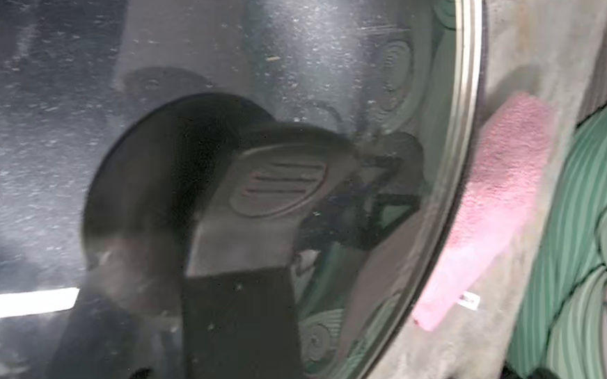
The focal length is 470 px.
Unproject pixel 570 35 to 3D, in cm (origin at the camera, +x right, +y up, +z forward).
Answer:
(26.1, 14.0, 42.3)

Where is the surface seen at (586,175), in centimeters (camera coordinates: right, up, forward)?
(35.0, 1.7, 55.5)

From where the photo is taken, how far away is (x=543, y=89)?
427 millimetres

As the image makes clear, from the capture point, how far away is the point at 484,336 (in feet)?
1.735

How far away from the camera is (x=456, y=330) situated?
48.5 centimetres

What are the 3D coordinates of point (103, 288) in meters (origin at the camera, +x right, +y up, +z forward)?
(-0.050, -0.022, 0.129)

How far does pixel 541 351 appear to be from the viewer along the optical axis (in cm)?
62.0

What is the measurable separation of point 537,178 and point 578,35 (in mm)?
153

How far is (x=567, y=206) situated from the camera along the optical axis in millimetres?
577

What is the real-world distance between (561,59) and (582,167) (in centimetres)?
18.5

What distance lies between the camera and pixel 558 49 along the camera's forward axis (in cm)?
41.9

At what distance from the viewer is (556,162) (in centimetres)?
49.7

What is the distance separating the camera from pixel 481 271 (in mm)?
460

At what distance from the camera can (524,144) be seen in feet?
1.198
